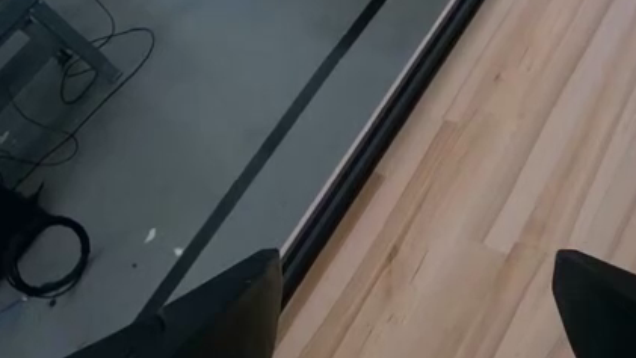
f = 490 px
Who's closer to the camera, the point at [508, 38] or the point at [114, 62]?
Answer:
point at [508, 38]
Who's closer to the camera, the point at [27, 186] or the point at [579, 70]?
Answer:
point at [579, 70]
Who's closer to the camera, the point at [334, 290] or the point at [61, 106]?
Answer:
point at [334, 290]
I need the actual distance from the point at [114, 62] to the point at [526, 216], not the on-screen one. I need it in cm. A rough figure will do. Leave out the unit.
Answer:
274
